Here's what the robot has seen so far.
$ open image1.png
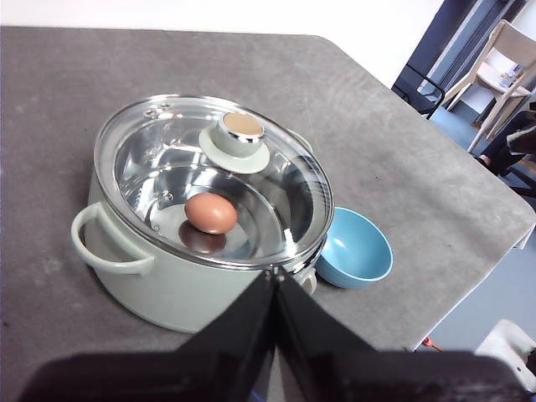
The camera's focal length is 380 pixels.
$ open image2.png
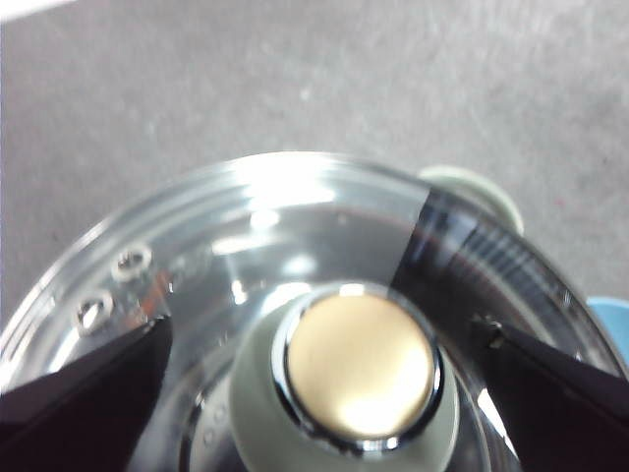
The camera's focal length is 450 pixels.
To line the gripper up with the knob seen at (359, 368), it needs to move 1 centimeter right.
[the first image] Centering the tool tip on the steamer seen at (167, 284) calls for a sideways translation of 9 centimeters left.
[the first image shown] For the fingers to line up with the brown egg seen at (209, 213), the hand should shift 7 centimeters left.
